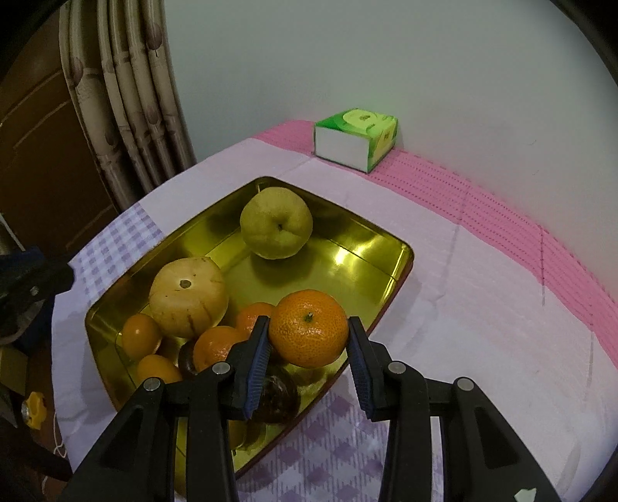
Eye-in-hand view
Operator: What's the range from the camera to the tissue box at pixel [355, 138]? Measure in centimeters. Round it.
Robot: 29 cm
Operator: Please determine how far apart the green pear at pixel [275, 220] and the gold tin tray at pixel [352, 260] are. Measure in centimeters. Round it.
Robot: 8 cm
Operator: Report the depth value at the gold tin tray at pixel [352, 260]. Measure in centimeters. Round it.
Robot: 22 cm
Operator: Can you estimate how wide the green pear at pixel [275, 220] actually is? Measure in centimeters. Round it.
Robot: 6 cm
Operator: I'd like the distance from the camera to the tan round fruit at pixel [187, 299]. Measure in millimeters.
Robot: 147 mm
